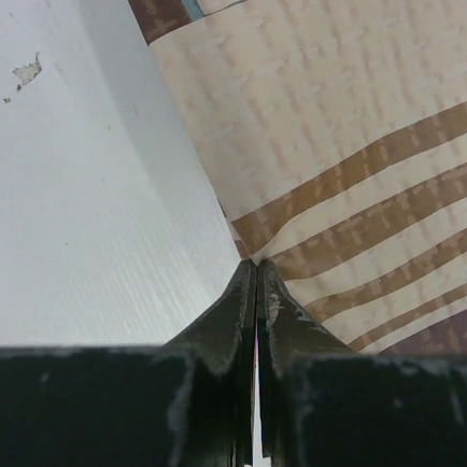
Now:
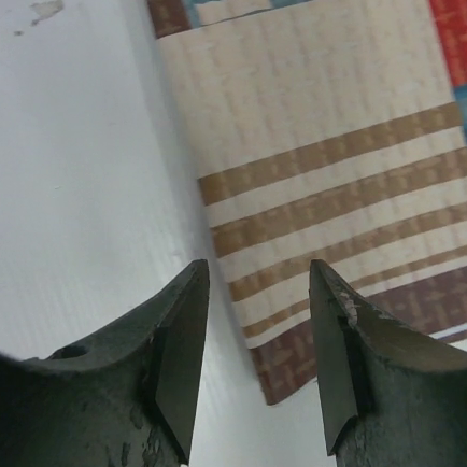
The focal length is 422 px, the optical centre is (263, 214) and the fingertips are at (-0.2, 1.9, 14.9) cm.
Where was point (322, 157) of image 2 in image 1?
[364, 168]
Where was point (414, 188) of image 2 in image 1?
out of view
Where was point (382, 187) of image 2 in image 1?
[435, 195]
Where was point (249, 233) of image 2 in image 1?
[288, 271]
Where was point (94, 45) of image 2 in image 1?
[77, 102]
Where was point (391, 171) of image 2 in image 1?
[443, 175]
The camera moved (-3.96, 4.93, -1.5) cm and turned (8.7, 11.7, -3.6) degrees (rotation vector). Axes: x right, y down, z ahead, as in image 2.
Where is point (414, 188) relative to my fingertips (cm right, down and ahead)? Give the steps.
In image 1: out of view, so can't triangulate
Depth by eye ~ 20.2 cm
Right of the camera = (x - centre x) * depth / focal length = (414 - 263) * 20.2 / 422 = 7.2 cm
Down from the camera = (y - centre y) * depth / focal length = (188 - 214) * 20.2 / 422 = -1.2 cm
Offset = (right, down, depth) - fingertips = (7.2, -1.2, 20.2) - (-0.2, 1.9, 14.9) = (7.4, -3.1, 5.3) cm
If I closed now, would that point be between the fingertips? no
